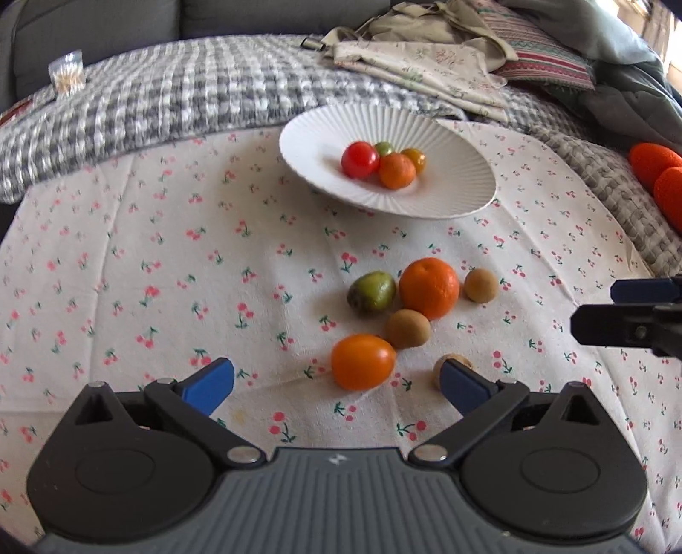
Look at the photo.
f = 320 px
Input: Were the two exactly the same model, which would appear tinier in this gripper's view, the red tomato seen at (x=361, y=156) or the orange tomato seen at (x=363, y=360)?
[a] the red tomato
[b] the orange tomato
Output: a
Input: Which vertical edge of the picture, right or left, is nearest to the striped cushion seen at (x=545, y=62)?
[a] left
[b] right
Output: b
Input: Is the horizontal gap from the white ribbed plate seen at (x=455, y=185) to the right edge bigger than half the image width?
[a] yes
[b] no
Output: b
